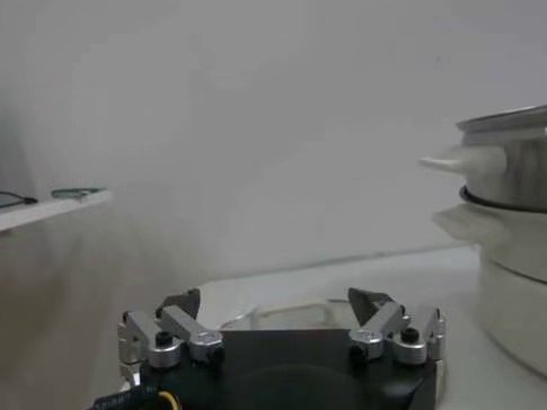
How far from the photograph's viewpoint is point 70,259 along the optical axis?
2.472ft

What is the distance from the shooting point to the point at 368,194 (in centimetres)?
67.3

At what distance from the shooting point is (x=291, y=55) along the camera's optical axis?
0.65 metres

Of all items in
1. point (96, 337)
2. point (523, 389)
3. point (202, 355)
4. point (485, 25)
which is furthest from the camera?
point (96, 337)

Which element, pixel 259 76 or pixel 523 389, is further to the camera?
pixel 259 76

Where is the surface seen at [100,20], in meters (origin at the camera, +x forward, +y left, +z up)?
(0.669, 0.320, 0.341)

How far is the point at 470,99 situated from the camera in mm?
630

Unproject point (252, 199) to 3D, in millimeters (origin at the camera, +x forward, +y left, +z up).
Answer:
(695, 41, 9)

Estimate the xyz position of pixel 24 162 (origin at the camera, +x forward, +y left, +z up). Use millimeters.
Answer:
(730, 510, 87)

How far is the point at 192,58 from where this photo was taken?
66.4 centimetres

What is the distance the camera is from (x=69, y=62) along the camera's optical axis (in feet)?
2.26

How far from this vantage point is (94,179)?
720mm

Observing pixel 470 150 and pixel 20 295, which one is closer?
pixel 470 150

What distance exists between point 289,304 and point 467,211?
0.925 feet

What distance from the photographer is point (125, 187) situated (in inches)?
28.17

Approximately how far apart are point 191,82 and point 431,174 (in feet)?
1.50

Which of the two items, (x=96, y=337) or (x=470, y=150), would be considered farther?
(x=96, y=337)

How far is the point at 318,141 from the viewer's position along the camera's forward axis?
0.67 meters

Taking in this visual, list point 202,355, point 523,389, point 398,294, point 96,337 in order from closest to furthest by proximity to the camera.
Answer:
point 202,355 → point 523,389 → point 398,294 → point 96,337

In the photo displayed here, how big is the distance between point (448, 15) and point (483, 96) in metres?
0.14

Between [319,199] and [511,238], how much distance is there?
39.2 centimetres

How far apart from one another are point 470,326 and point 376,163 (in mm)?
327

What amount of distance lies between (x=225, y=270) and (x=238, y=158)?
22.0 cm
